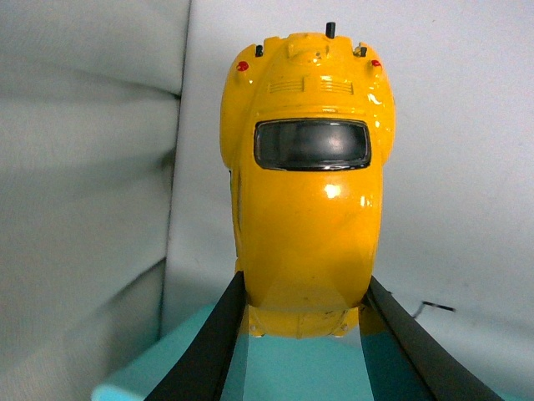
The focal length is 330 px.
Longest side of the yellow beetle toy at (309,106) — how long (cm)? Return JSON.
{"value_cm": 8.2}
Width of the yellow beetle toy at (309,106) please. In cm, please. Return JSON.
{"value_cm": 3.7}
